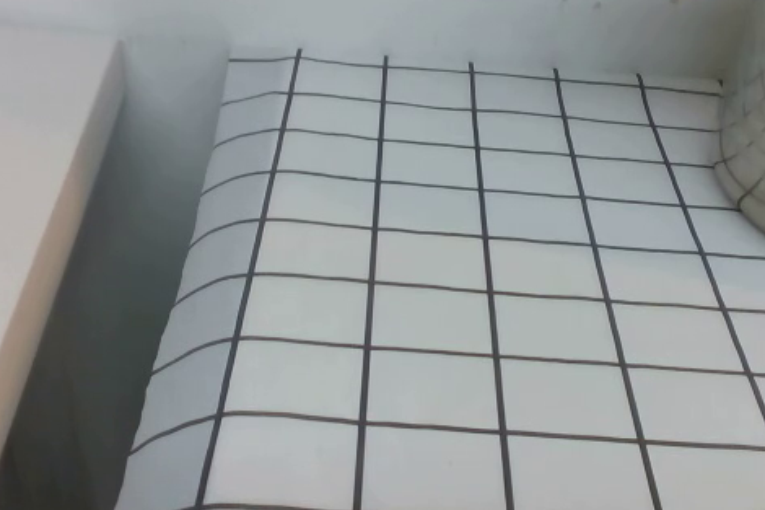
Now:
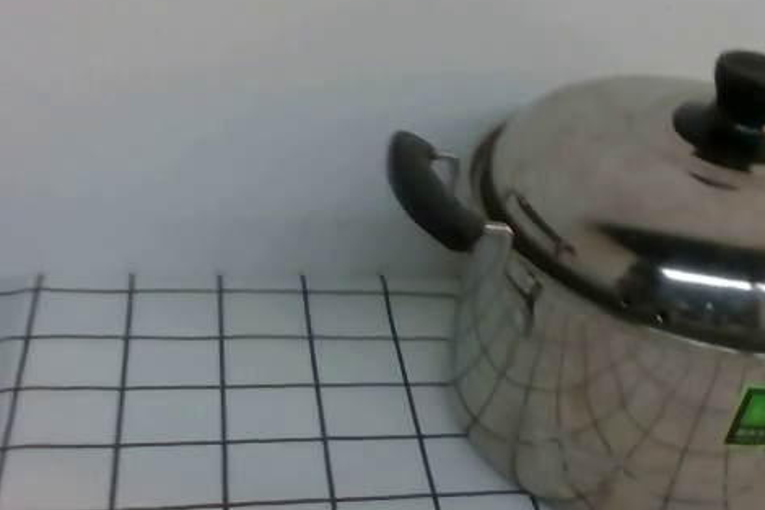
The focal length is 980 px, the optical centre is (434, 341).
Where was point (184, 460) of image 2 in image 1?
[442, 200]
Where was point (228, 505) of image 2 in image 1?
[488, 238]
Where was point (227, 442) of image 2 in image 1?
[483, 190]
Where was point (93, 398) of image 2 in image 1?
[354, 143]
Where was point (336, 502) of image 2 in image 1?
[597, 247]
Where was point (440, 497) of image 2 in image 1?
[708, 256]
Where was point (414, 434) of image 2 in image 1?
[677, 203]
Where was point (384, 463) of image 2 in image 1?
[647, 223]
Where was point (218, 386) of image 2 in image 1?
[473, 147]
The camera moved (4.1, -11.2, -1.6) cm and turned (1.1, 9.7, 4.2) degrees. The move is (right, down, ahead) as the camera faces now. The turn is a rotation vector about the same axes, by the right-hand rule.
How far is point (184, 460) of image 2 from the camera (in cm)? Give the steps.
Same point in image 1: (442, 200)
Lens distortion: small
Corrected for the turn = (442, 200) rotated by (-1.1, -9.7, -4.2) degrees = (265, 223)
Disparity in y = 223 - 460 = -237 px
Pixels from centre = 223 - 341 = -118 px
Depth = (focal length * move down - pixels from centre * move ahead) / disparity = (980 * (-11.2) - (-118) * (-1.6)) / (-237) = (-10976 - 188.8) / (-237) = -11164.8 / (-237) = 47.1 cm
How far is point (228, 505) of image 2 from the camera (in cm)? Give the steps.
Same point in image 1: (488, 238)
Lens distortion: small
Corrected for the turn = (488, 238) rotated by (-1.1, -9.7, -4.2) degrees = (315, 259)
Disparity in y = 259 - 505 = -246 px
Pixels from centre = 259 - 341 = -82 px
Depth = (focal length * move down - pixels from centre * move ahead) / disparity = (980 * (-11.2) - (-82) * (-1.6)) / (-246) = (-10976 - 131.2) / (-246) = -11107.2 / (-246) = 45.2 cm
